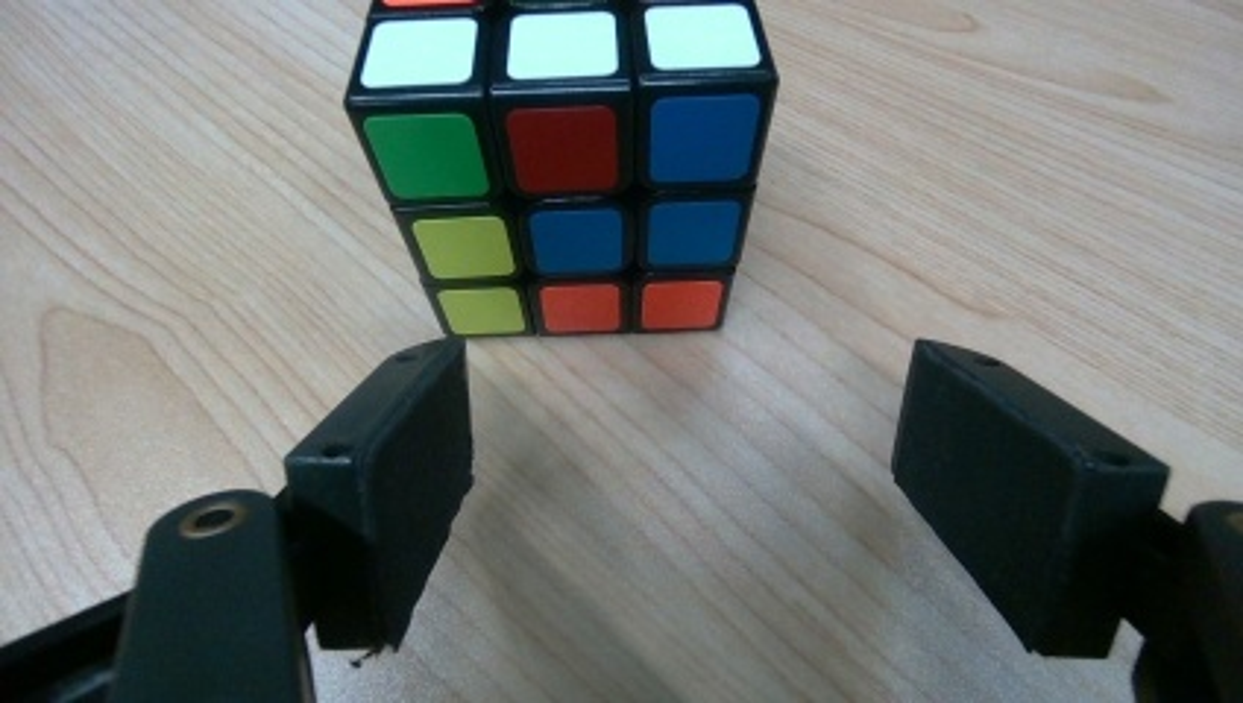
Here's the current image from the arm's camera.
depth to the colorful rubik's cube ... 4in
